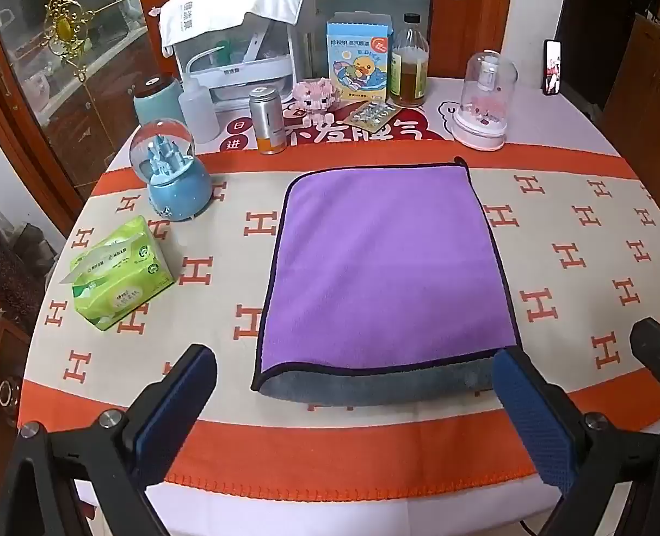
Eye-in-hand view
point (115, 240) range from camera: 38.0 centimeters
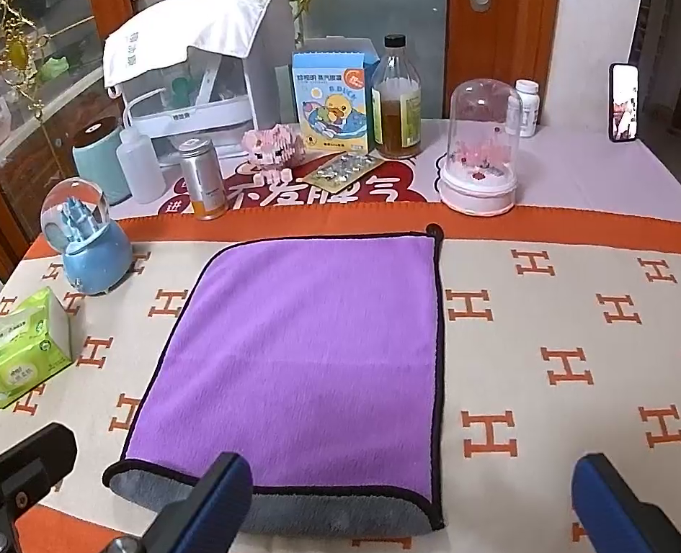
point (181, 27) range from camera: 58.0 centimeters
